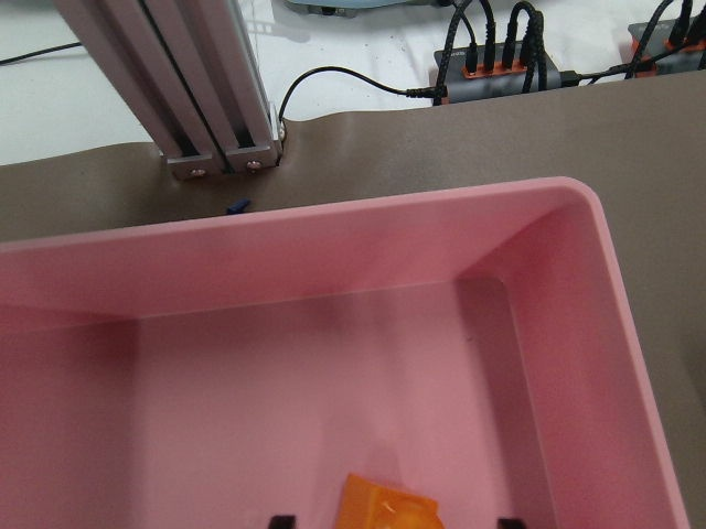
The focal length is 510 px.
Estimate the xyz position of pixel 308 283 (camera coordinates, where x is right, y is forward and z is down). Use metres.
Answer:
(-0.024, 0.270, 0.011)

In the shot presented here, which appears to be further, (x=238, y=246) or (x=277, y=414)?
(x=277, y=414)

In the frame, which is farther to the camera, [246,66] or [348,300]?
[348,300]

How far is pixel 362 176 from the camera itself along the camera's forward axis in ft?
1.03

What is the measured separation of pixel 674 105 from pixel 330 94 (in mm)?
269

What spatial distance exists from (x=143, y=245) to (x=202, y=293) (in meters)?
0.07

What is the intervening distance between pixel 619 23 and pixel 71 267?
0.51 metres

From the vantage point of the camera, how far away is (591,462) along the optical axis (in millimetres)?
214

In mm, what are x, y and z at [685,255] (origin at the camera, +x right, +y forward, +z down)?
(193, 296, -5)

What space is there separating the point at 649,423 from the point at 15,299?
0.891ft

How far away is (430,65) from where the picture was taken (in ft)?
1.52

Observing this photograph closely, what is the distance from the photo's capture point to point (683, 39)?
42.3 cm

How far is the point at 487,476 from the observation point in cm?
26.0

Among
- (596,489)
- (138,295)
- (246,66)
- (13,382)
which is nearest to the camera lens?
(596,489)

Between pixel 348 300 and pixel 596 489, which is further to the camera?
pixel 348 300

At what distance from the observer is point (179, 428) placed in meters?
0.27

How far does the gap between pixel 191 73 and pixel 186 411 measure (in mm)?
172

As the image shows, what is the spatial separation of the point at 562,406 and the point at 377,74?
13.37 inches

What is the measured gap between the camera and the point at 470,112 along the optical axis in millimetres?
328

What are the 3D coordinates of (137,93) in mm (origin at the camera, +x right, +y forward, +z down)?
(-101, 237, -79)

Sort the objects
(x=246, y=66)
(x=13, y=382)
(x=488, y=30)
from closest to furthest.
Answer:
(x=246, y=66)
(x=13, y=382)
(x=488, y=30)

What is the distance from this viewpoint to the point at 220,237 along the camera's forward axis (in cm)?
20.4

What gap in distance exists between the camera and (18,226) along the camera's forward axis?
310mm
